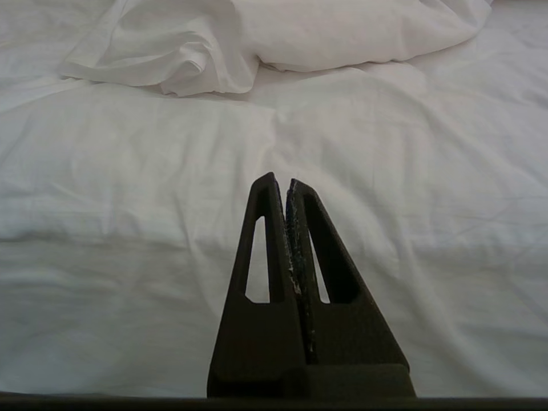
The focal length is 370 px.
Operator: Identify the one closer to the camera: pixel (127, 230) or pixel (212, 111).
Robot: Pixel (127, 230).
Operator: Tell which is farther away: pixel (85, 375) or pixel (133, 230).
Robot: Pixel (85, 375).
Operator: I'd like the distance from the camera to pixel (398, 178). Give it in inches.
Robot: Approx. 11.0 inches.
